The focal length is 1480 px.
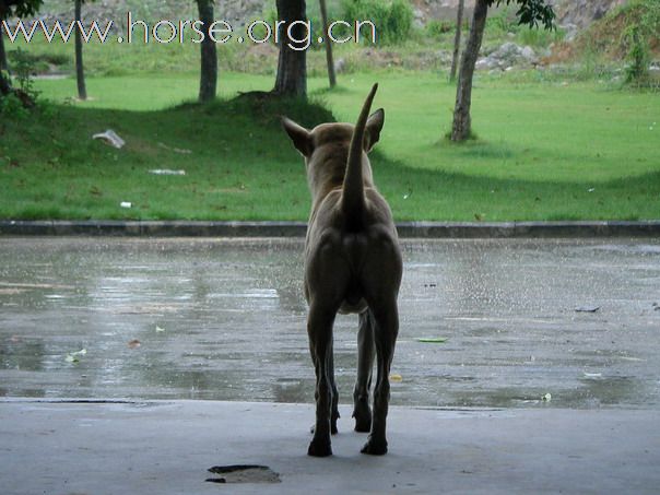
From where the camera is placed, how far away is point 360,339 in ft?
22.3

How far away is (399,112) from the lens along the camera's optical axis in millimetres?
41969

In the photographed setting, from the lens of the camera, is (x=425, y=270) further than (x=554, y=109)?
No

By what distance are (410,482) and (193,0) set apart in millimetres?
25957

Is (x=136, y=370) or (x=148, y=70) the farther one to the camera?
(x=148, y=70)

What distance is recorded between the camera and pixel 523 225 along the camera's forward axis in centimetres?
1794

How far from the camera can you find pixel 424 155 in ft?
97.9

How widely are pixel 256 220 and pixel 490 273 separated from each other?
4.76 m

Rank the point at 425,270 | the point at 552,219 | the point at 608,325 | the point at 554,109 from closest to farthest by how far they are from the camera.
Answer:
1. the point at 608,325
2. the point at 425,270
3. the point at 552,219
4. the point at 554,109

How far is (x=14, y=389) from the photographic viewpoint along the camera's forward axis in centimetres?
848

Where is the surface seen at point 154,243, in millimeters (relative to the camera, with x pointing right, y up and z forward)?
(-2045, 51, 17281)

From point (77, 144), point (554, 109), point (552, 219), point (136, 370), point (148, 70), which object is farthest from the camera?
point (148, 70)

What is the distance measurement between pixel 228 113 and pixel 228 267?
14471 millimetres

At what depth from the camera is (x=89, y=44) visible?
242ft

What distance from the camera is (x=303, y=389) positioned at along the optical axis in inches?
334

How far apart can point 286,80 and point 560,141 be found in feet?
23.7

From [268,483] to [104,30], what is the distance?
73259 mm

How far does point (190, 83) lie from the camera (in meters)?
54.7

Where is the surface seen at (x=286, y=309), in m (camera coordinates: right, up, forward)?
(-0.35, -0.50, 11.92)

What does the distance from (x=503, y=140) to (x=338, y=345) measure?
23465 millimetres

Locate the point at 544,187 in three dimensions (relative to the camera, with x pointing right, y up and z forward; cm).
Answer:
(338, 95, 2334)

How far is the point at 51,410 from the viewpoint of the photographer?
730 cm

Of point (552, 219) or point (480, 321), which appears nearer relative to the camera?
point (480, 321)
